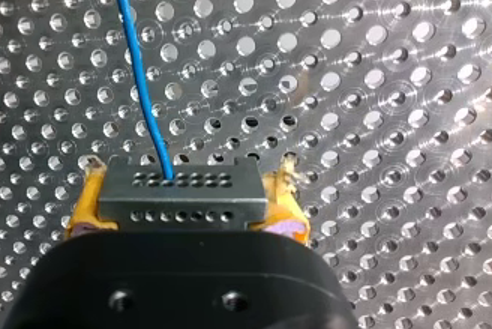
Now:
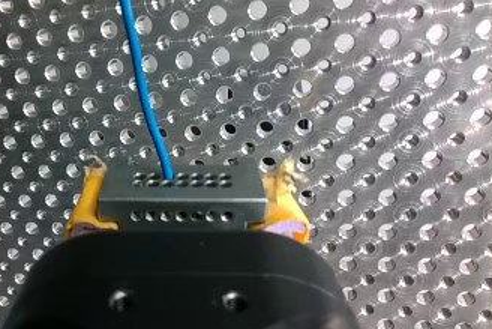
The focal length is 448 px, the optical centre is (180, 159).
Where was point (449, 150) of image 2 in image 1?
[432, 149]
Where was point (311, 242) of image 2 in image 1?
hidden
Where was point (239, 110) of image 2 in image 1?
[224, 105]
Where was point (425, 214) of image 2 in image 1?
[407, 212]
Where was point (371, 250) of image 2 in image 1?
[353, 247]
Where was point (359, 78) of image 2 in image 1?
[345, 75]
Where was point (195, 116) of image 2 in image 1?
[180, 110]
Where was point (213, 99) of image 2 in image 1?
[198, 93]
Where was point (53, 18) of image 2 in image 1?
[35, 6]
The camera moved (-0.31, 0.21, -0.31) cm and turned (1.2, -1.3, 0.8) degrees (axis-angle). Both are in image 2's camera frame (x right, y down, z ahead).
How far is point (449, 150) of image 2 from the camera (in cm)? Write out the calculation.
Match in image 1: (432, 149)
Lens distortion: small
Without the rotation = (432, 149) rotated by (-1.2, 1.3, -0.8) degrees = (445, 155)
Parallax in y = 155 − 150 = 5 px, too small to triangulate
Depth by eye ≈ 22.0 cm
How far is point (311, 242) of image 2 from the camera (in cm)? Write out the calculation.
Match in image 1: hidden, so can't triangulate
Depth by eye ≈ 25.5 cm
